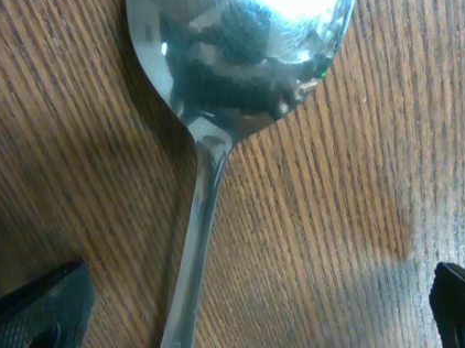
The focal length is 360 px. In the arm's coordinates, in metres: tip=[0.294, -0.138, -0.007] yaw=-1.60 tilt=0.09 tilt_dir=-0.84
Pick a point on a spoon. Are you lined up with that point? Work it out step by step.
Spoon: at (239, 41)
Where the gripper would land: (255, 267)
Error right in the image ≈ -0.004 m
Error up in the image ≈ 0.062 m
Image right, in the arm's axes = (cos(yaw), sin(yaw)) = (cos(-1.60), sin(-1.60)) = (-0.029, -1.000)
Image up, in the arm's axes = (-sin(yaw), cos(yaw)) = (1.000, -0.029)
Move = error right × image right + error up × image up = -0.004 × (-0.029, -1.000) + 0.062 × (1.000, -0.029) = (0.062, 0.002) m
Target = tip + move = (0.294, -0.138) + (0.062, 0.002) = (0.356, -0.136) m
Distance to move = √(0.062² + 0.002²) = 0.062 m
Lined up (within 0.02 m)? 0.062 ≥ 0.02, so no
